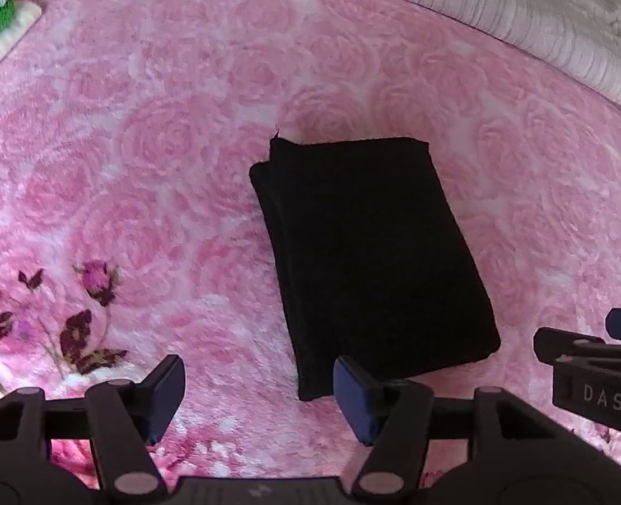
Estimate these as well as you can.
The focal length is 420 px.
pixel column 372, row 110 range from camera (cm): 51.9
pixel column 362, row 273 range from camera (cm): 38.0
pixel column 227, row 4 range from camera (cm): 55.6
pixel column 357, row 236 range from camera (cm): 39.3
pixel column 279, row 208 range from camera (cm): 38.4
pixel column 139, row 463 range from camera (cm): 6.1
